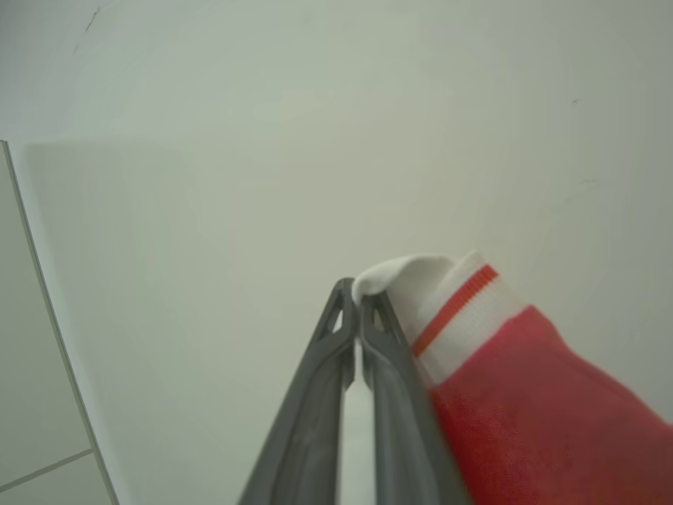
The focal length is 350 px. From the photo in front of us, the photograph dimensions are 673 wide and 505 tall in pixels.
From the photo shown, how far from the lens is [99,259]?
600 mm

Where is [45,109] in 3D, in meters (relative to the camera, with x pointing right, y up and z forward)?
(-0.529, 0.261, 0.651)

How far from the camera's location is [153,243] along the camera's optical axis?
0.552m

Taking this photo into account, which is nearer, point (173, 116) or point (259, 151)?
point (259, 151)

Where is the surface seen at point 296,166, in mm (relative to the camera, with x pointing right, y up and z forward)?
(-50, 110, 446)

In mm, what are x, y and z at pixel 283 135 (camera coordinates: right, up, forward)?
(-68, 152, 452)

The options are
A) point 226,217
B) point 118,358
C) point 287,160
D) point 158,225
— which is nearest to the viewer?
point 287,160

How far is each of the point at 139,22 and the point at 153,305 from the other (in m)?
0.437

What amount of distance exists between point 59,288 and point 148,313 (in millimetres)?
212

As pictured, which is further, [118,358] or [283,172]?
[118,358]

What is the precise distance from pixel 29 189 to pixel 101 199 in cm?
19.4

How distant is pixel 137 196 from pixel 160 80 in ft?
0.582

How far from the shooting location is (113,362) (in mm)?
608

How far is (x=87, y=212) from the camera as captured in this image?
23.79 inches

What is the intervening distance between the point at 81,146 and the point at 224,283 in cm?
34.5

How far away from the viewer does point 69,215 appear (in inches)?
24.49

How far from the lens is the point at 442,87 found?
36.5 centimetres

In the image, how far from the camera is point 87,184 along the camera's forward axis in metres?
0.601

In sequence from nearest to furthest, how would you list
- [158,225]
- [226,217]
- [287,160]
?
[287,160] < [226,217] < [158,225]

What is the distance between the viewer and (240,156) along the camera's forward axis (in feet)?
1.567

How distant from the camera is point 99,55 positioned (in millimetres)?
578

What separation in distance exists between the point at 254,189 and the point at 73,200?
0.365 metres

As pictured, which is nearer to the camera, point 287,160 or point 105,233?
point 287,160
